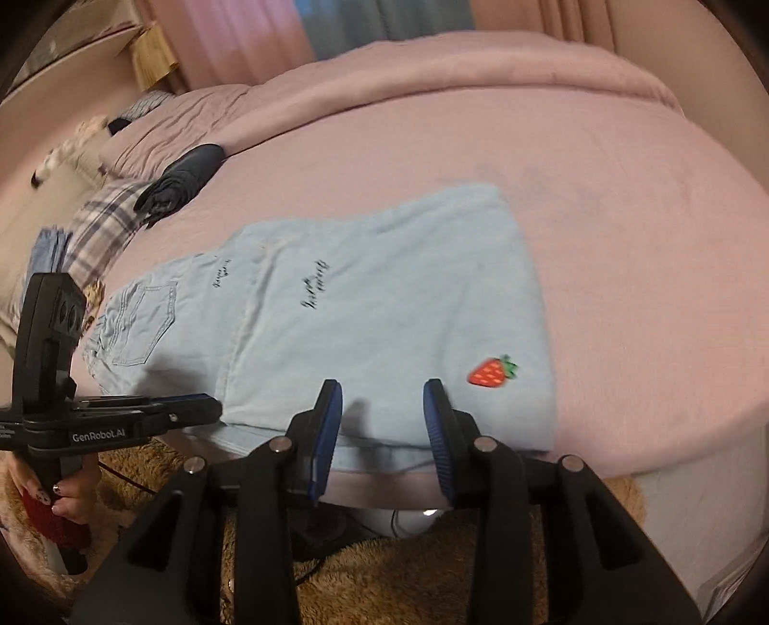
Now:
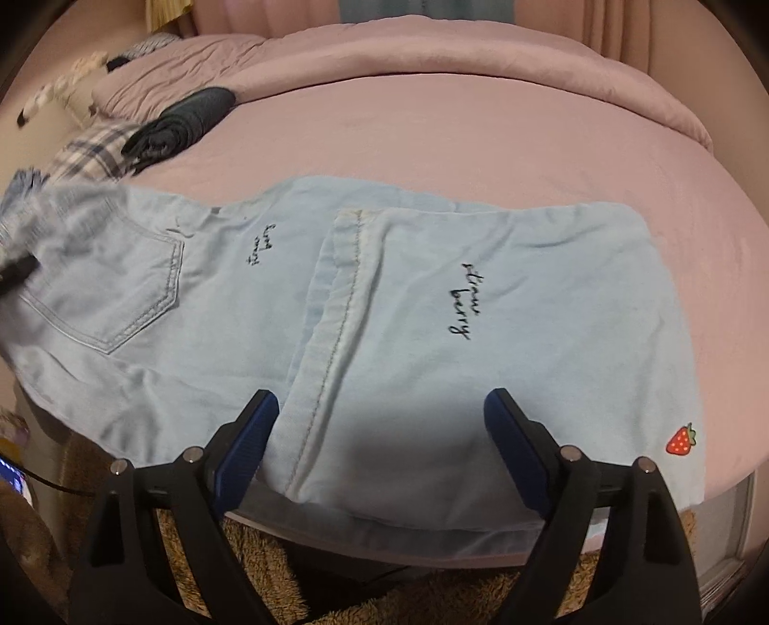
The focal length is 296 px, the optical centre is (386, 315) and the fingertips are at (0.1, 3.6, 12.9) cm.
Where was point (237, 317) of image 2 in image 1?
[205, 321]
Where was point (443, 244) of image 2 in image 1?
[314, 252]
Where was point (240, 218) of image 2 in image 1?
[212, 258]
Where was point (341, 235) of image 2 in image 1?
[259, 262]
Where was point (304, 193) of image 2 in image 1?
[249, 235]
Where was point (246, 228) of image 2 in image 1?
[214, 263]
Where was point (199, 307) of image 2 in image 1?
[186, 319]
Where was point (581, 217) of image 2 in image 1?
[428, 200]
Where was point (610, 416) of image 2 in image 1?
[415, 355]
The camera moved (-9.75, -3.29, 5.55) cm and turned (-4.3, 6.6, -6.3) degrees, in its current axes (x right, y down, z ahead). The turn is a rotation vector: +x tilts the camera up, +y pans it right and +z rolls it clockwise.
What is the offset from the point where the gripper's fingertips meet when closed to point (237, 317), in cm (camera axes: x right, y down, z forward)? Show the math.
In image 1: (205, 321)
Lens distortion: too large to triangulate
Estimated depth ≈ 14.6 cm
Right of the camera ≈ -8.1 cm
Down from the camera ≈ 0.1 cm
Offset = (right, down, depth) − fingertips = (-8.1, 0.1, 14.6) − (0.1, 3.6, 12.9) = (-8.2, -3.5, 1.7) cm
Between the fingers? no
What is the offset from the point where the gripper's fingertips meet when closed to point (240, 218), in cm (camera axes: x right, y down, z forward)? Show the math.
In image 1: (212, 258)
Lens distortion: too large to triangulate
Estimated depth ≈ 17.9 cm
Right of the camera ≈ -10.1 cm
Down from the camera ≈ -6.7 cm
Offset = (right, down, depth) − fingertips = (-10.1, -6.7, 17.9) − (0.1, 3.6, 12.9) = (-10.2, -10.3, 5.0) cm
Between the fingers? no
